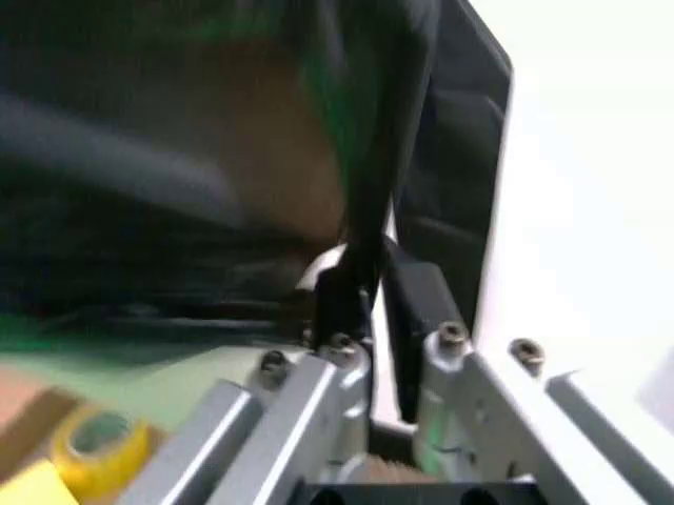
Can you tell if the spot at pixel 656,305 is more than 880mm away from the camera? -> no
Can you tell if the spot at pixel 581,34 is more than 300mm away from the camera? -> yes
Can you tell if the spot at pixel 561,188 is more than 900mm away from the camera? -> no
Can you tell if the spot at pixel 629,189 is more than 900mm away from the camera? -> no
